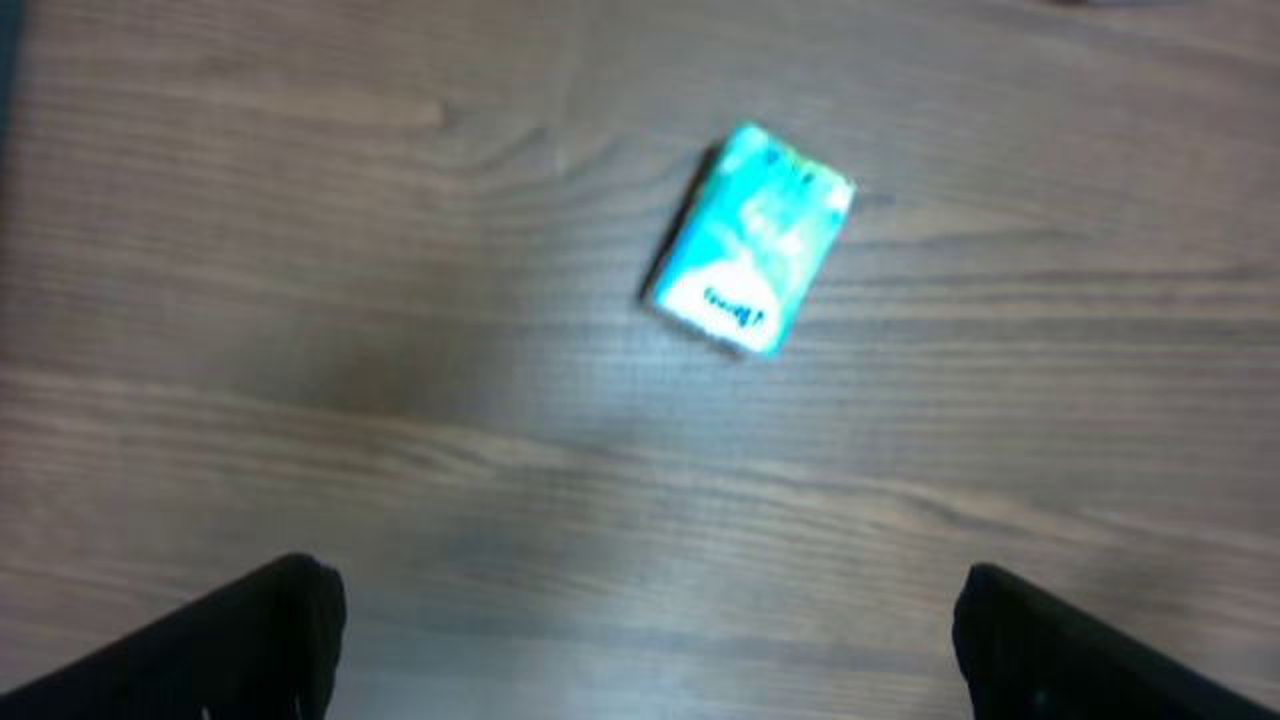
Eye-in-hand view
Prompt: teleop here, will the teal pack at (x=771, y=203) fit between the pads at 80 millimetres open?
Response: yes

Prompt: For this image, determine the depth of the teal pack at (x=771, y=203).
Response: 23.6 centimetres

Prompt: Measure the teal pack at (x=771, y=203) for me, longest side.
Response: 7.3 centimetres

